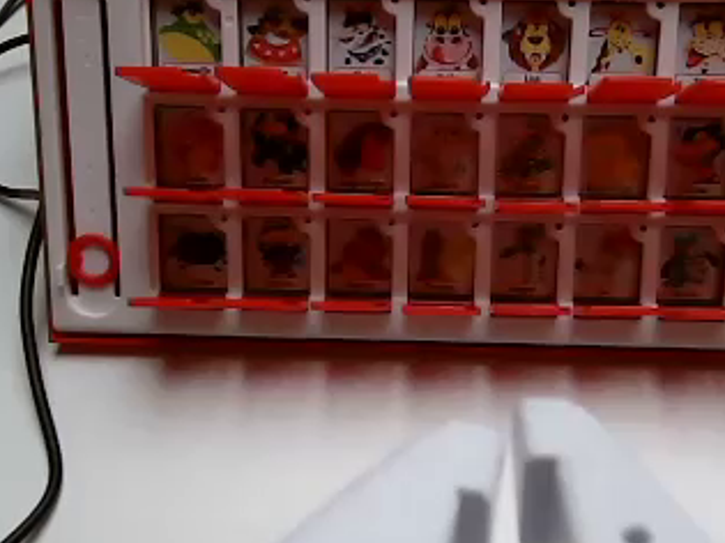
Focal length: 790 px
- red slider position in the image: <93, 263>
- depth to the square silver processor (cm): not in this picture
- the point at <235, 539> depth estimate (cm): 26.2
